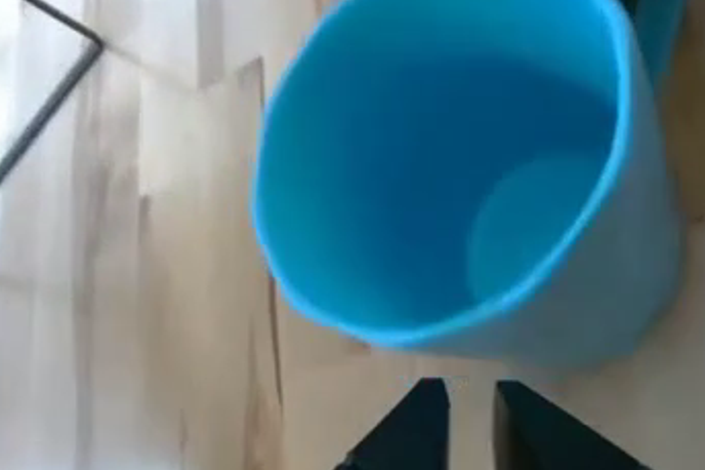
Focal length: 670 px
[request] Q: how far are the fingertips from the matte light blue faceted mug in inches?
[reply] 4.5 inches.
